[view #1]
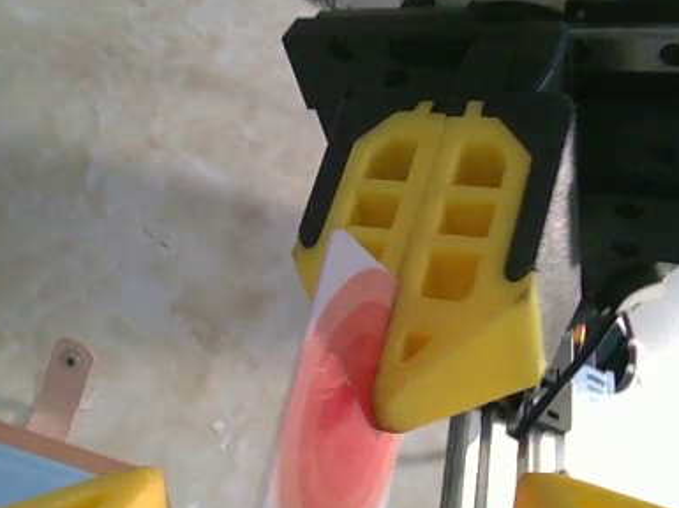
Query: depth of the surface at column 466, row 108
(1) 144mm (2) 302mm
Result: 1
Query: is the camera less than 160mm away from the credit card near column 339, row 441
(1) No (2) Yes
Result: 2
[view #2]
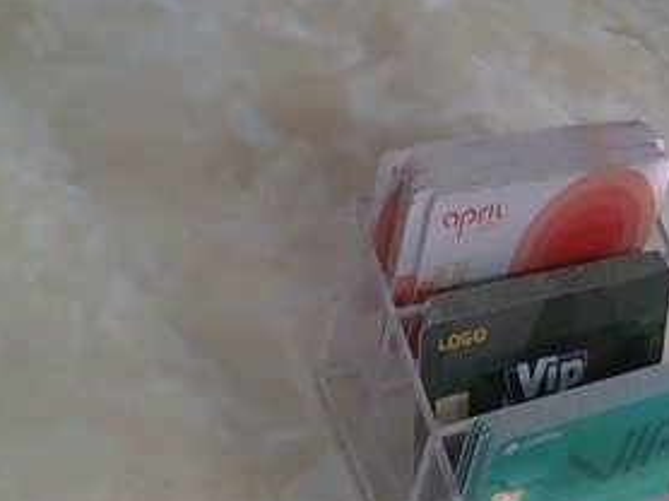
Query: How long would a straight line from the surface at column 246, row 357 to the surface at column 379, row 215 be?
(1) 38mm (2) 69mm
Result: 2
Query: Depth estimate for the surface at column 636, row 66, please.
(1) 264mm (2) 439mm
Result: 2
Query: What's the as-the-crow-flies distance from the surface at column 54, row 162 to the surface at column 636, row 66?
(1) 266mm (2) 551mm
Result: 1
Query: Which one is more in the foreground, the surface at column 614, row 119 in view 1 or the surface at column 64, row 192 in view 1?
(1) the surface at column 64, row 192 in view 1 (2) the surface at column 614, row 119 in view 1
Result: 2
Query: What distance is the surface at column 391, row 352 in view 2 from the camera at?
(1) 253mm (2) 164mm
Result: 1
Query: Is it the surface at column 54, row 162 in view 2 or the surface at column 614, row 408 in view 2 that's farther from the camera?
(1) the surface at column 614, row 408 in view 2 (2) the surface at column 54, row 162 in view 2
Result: 2
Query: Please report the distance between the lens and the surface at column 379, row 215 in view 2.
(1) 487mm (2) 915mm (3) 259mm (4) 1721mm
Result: 3
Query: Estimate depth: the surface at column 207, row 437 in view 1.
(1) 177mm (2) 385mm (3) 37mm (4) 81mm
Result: 2
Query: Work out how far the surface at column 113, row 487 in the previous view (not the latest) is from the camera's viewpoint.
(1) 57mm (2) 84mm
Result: 2
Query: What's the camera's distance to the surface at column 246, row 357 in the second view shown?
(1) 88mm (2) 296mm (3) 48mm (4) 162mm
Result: 2
